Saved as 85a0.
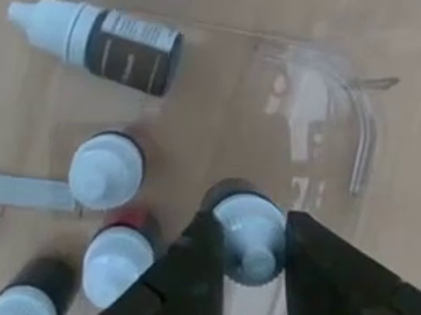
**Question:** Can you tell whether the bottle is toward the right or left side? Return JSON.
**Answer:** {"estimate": "left"}

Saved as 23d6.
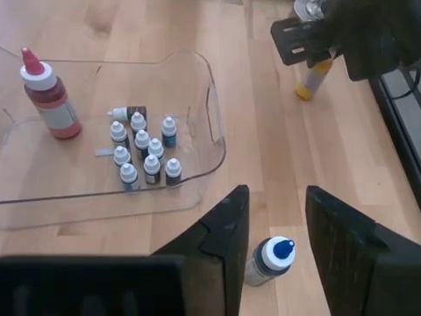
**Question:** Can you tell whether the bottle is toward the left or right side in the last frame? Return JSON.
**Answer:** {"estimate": "left"}

